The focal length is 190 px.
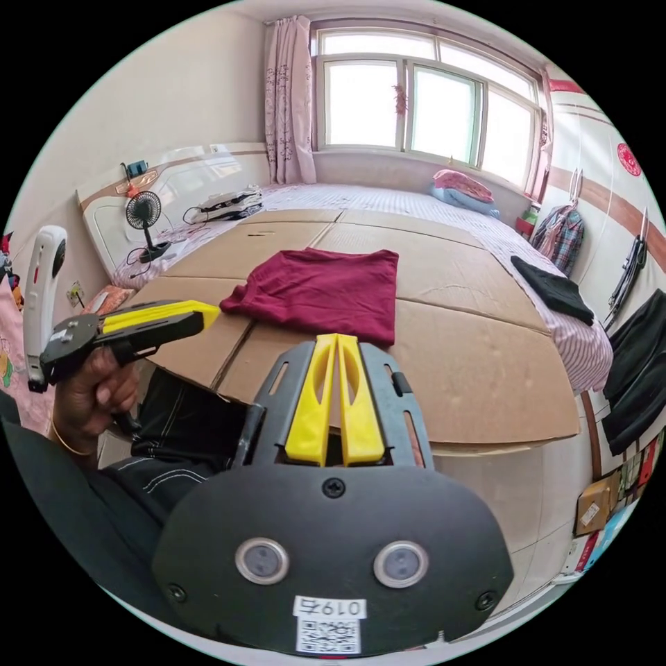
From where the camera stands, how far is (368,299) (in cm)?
30.7

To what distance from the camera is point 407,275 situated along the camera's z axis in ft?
1.300

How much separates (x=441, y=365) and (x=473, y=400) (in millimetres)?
65

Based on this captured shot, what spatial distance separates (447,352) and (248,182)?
6.130ft

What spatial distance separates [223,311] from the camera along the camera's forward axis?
301mm

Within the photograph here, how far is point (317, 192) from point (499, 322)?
154.6 centimetres

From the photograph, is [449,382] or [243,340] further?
[243,340]

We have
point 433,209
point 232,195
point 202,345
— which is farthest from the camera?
point 433,209

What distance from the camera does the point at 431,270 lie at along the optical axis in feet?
1.380

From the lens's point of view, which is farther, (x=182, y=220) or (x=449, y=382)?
(x=182, y=220)

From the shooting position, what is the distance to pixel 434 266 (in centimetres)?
43.5

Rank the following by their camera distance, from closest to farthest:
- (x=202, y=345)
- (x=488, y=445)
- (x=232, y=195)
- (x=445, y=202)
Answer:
(x=488, y=445) < (x=202, y=345) < (x=232, y=195) < (x=445, y=202)

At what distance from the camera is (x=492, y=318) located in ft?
1.024

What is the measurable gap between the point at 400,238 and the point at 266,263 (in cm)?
43.3

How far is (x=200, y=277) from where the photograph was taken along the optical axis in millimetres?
420

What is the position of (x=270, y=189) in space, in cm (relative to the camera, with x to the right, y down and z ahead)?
(-56.4, -134.1, 141.0)

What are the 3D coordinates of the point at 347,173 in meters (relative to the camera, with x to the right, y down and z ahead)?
(0.144, -1.696, 1.591)

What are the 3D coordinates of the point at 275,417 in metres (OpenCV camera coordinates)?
(-0.022, 0.030, 0.069)

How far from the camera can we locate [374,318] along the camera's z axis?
282 mm

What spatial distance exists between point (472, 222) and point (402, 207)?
1.510 ft

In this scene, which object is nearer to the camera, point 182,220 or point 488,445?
point 488,445

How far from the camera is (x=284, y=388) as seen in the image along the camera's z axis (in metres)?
0.081
